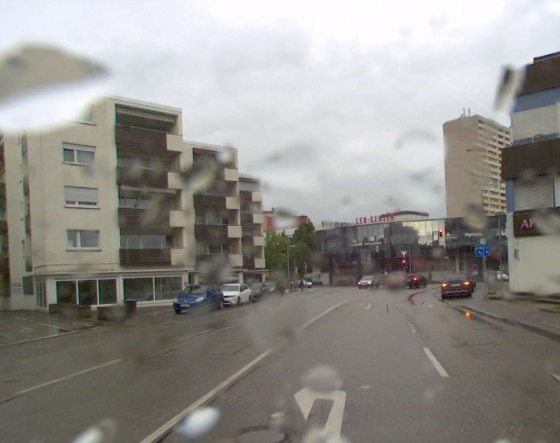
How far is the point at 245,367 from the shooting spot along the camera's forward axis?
8.15 meters

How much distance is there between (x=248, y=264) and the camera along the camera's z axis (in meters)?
60.6

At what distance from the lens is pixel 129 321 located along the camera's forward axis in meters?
22.2

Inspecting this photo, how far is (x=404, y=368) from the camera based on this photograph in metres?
7.37

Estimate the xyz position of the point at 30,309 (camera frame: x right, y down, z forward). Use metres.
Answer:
(-17.17, 6.33, 36.71)

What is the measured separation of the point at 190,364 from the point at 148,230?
29815 mm

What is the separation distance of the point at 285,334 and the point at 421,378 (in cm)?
627

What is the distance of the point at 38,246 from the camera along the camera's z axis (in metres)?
34.2

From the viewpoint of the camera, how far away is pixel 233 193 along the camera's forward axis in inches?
1983

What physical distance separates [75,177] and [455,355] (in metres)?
30.7

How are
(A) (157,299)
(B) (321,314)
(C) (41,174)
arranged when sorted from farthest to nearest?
1. (A) (157,299)
2. (C) (41,174)
3. (B) (321,314)

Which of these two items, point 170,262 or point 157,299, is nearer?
point 170,262

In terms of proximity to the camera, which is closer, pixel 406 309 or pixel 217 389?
pixel 217 389

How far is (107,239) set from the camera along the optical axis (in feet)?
114

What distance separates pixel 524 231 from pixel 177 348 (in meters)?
23.6

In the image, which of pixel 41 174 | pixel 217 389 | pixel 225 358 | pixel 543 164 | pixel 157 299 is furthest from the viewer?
pixel 157 299

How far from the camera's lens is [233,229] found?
160ft

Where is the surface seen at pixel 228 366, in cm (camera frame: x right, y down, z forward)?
(-87, 251, 852)

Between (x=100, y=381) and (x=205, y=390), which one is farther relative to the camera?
(x=100, y=381)

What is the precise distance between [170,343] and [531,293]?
2243cm

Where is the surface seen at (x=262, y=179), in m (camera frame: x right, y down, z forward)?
(-1.85, -5.15, 63.65)

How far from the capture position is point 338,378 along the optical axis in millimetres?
6866

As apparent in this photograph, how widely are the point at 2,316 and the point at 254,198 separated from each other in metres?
45.9
